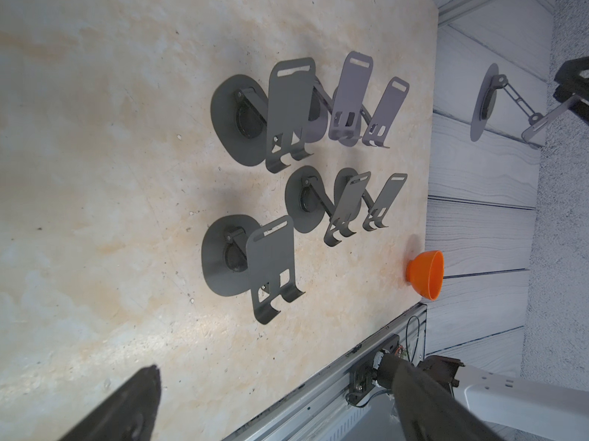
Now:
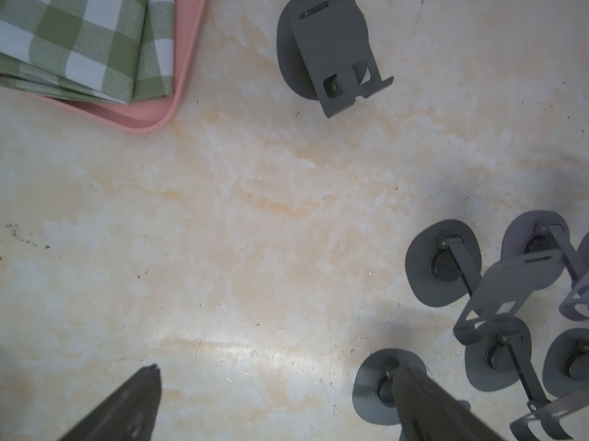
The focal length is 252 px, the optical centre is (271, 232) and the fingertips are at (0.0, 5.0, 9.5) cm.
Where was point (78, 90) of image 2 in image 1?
out of view
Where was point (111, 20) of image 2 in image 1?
out of view
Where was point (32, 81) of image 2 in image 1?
out of view
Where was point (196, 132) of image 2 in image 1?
out of view
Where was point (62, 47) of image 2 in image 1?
out of view
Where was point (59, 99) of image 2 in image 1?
out of view
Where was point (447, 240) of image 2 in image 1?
[242, 90]
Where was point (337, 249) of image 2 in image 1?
[127, 108]
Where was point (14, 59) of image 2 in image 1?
out of view
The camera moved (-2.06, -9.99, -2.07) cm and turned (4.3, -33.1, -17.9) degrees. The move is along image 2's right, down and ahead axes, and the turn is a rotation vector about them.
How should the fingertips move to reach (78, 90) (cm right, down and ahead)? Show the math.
Match in image 1: out of view, so can't triangulate
Depth by eye ≈ 18.8 cm
Right of the camera ≈ -14.5 cm
Down from the camera ≈ -10.0 cm
Offset = (right, down, depth) − fingertips = (-14.5, -10.0, 18.8) − (0.0, 5.0, 9.5) = (-14.5, -15.0, 9.3) cm
Would closing now pinch that exact spot? no
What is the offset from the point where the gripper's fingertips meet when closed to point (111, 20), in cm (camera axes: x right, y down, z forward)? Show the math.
Match in image 1: out of view, so can't triangulate
Depth by eye ≈ 18.4 cm
Right of the camera ≈ -11.7 cm
Down from the camera ≈ -14.6 cm
Offset = (right, down, depth) − fingertips = (-11.7, -14.6, 18.4) − (0.0, 5.0, 9.5) = (-11.7, -19.6, 8.9) cm
Would closing now pinch that exact spot? no
